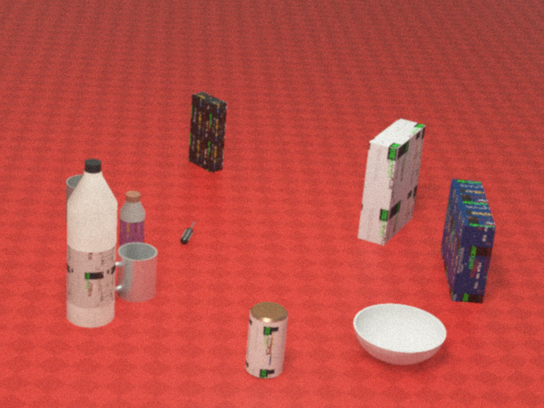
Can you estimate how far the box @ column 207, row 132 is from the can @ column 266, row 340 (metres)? ~0.90 meters.
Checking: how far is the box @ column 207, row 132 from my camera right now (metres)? ~2.83 meters.
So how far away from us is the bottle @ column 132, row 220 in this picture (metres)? ~2.41 meters.
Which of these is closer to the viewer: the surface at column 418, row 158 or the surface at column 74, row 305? The surface at column 74, row 305.
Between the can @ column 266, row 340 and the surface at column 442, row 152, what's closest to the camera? The can @ column 266, row 340.
